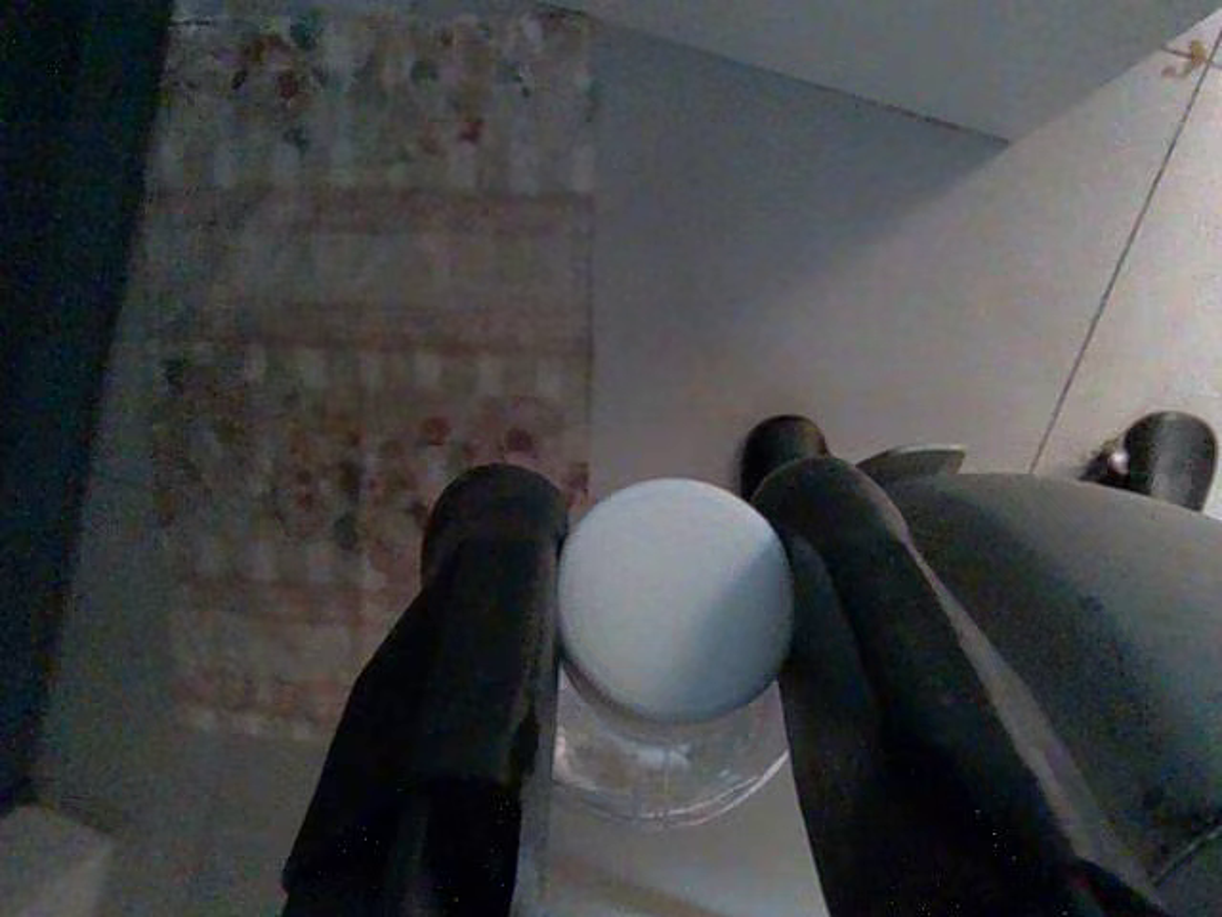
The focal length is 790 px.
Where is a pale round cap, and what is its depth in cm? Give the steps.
Position in the image: (676, 587)
Edges: (675, 480), (675, 721)
Size in the image = 721 − 480 = 241 px
Actual size ≈ 2.6 cm
Depth = focal length × actual size / size in the image = 790 × 2.6 / 241 = 8.5 cm
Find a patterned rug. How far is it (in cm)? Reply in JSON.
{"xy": [363, 285], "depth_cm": 66.1}
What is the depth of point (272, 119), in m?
0.652
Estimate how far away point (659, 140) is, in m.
0.609
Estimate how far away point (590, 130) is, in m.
0.615
